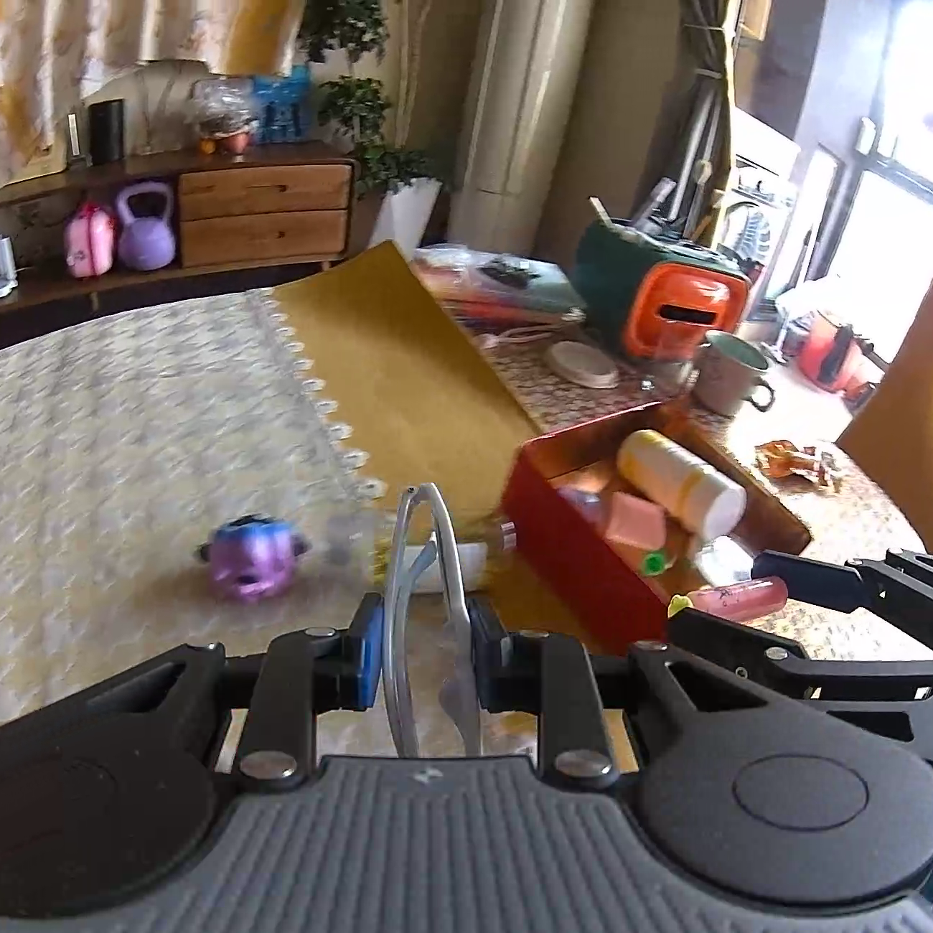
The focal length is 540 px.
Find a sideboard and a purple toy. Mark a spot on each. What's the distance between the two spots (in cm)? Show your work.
Sideboard: pixel (259, 208), depth: about 135.6 cm
Purple toy: pixel (252, 567), depth: about 27.5 cm
Offset in the image plane: about 90.7 cm
Depth offset = 135.6 - 27.5 = 108.1 cm
Total distance = sqrt(offset in the image plane^2 + depth offset^2) = sqrt(90.7^2 + 108.1^2) = 141.1 cm
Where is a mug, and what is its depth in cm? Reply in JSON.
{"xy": [729, 373], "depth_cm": 52.1}
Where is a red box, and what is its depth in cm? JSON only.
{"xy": [575, 567], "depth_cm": 31.8}
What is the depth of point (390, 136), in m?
1.500
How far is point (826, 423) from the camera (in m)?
1.814
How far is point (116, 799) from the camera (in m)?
0.047
